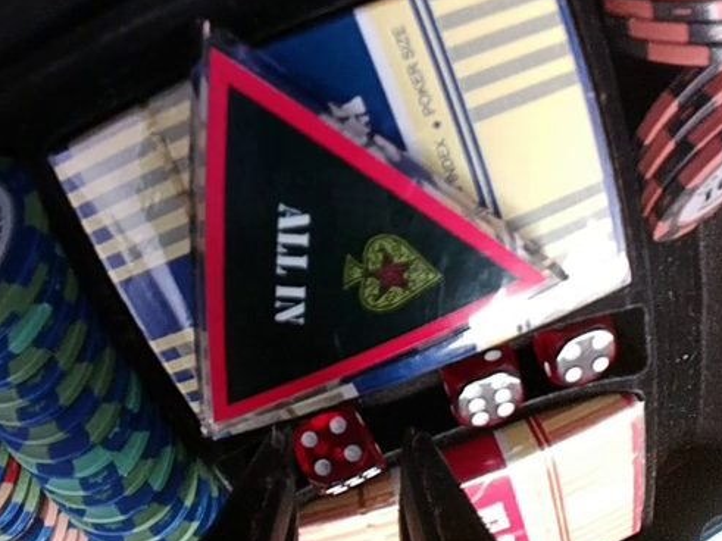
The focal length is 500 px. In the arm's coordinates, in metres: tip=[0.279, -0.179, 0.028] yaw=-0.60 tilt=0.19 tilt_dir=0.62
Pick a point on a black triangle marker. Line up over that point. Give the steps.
Black triangle marker: at (337, 268)
Where the gripper would land: (348, 447)
Error right in the picture ≈ -0.002 m
Error up in the picture ≈ 0.046 m
Picture right, in the arm's axes = (cos(yaw), sin(yaw)) = (cos(-0.60), sin(-0.60)) = (0.825, -0.565)
Picture up, in the arm's axes = (-sin(yaw), cos(yaw)) = (0.565, 0.825)
Move = error right × picture right + error up × picture up = -0.002 × (0.825, -0.565) + 0.046 × (0.565, 0.825) = (0.024, 0.039) m
New position = tip + move = (0.279, -0.179) + (0.024, 0.039) = (0.303, -0.140) m
Distance to move = √(0.024² + 0.039²) = 0.046 m
Lined up to begin with (within 0.02 m)? 0.046 ≥ 0.02, so no
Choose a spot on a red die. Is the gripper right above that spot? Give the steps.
Red die: at (337, 449)
Where the gripper would land: (348, 447)
Error right in the picture ≈ -0.002 m
Error up in the picture ≈ -0.002 m
Picture right, in the arm's axes = (cos(yaw), sin(yaw)) = (cos(-0.60), sin(-0.60)) = (0.825, -0.565)
Picture up, in the arm's axes = (-sin(yaw), cos(yaw)) = (0.565, 0.825)
Move = error right × picture right + error up × picture up = -0.002 × (0.825, -0.565) + (-0.002) × (0.565, 0.825) = (-0.003, -0.001) m
New position = tip + move = (0.279, -0.179) + (-0.003, -0.001) = (0.276, -0.180) m
Distance to move = √((-0.003)² + (-0.001)²) = 0.003 m
Lined up (within 0.02 m)? 0.003 < 0.02, so yes
